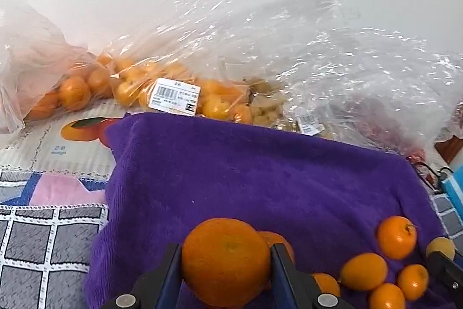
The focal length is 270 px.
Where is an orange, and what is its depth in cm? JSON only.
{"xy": [225, 261], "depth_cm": 10.1}
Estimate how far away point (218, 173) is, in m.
0.242
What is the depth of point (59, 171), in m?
0.205
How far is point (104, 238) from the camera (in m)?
0.146
